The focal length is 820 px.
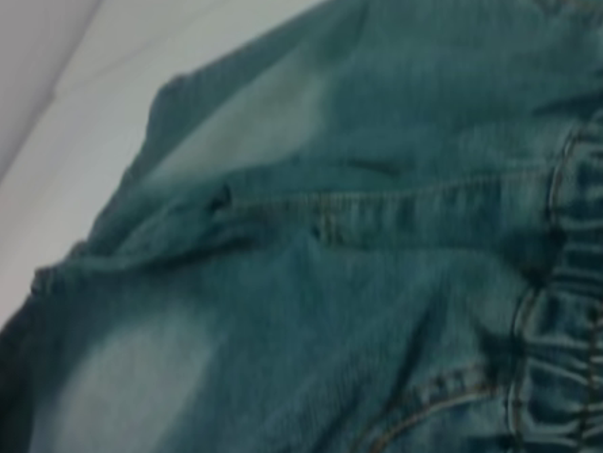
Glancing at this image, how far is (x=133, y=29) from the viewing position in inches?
34.84

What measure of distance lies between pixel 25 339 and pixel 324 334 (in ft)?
1.06

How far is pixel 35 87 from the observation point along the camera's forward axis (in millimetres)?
1023

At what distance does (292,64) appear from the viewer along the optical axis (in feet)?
1.55

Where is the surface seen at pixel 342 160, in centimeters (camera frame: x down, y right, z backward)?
(-3.0, 1.9, -37.8)

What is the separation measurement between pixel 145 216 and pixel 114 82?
0.34m

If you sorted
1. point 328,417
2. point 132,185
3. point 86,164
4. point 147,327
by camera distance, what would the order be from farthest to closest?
1. point 86,164
2. point 132,185
3. point 147,327
4. point 328,417

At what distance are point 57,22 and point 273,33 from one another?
0.59 m

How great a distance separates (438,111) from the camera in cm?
33.3

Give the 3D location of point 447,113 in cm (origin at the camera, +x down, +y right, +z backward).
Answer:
(-4.6, 5.9, -32.8)

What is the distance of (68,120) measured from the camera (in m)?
0.89

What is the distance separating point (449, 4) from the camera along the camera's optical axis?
0.36 m

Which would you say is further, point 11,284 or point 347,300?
point 11,284

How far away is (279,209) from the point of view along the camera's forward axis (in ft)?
1.32

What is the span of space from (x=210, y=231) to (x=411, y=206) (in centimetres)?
16.1

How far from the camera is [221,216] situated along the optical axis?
0.44m

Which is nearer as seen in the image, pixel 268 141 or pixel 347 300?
pixel 347 300

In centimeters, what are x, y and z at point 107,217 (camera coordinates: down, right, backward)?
(-0.6, -13.6, -58.8)

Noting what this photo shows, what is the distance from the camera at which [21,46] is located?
3.320 ft

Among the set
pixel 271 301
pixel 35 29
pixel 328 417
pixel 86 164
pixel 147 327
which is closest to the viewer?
pixel 328 417

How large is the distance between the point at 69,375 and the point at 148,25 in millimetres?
435

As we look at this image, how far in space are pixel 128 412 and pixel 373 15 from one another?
24.1 centimetres

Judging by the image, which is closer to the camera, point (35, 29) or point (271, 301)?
point (271, 301)
